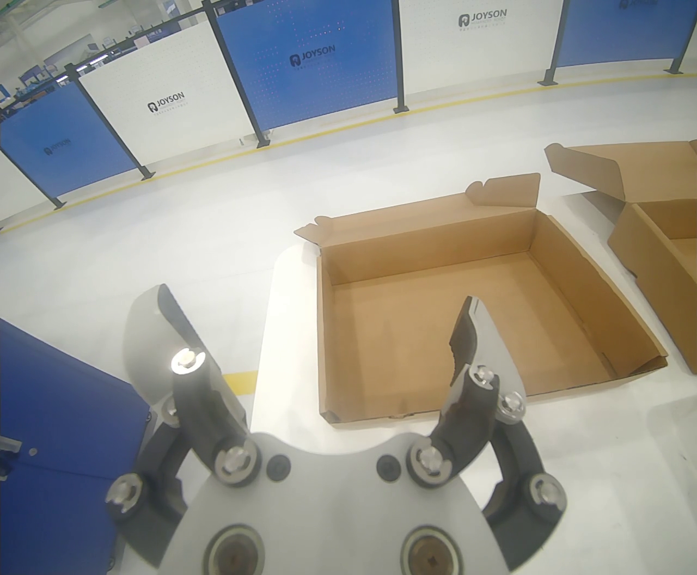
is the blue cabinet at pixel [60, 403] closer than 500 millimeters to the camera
nope
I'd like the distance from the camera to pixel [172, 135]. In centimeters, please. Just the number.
266.8
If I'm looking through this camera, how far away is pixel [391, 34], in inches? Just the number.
83.8
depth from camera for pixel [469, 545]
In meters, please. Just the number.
0.047
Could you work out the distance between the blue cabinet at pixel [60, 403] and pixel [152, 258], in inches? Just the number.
53.6
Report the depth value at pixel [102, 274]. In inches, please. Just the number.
74.7
